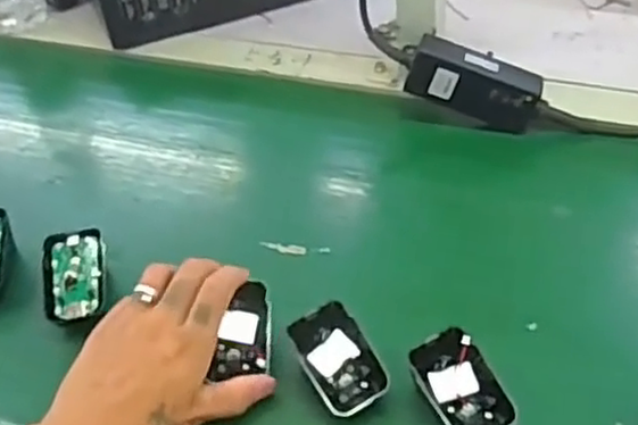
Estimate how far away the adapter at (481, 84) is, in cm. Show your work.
Edge pixels: (411, 61), (537, 111)
True size ≈ 11.8 cm
Size in pixels = √((537 − 411)² + (111 − 61)²) = 136 px
Focal length ≈ 760 px
Distance = focal length × true size / size in pixels = 760 × 11.8 / 136 = 65.9 cm
